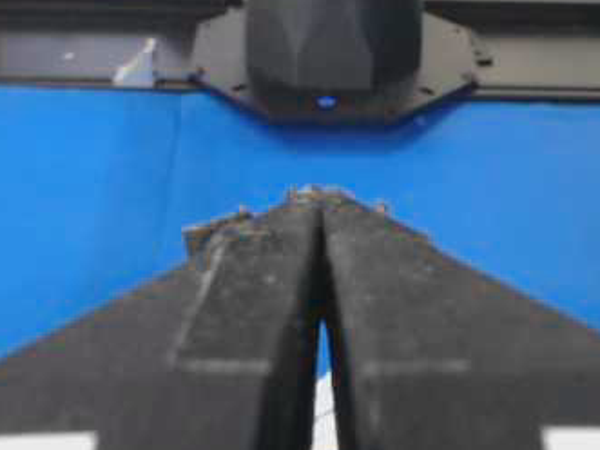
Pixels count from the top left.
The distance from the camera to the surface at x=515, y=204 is 27 inches.
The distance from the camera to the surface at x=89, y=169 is 28 inches.
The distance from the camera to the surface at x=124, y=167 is 28 inches.
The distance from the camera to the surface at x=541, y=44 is 34 inches.
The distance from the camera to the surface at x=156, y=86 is 32 inches.
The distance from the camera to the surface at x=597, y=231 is 26 inches.
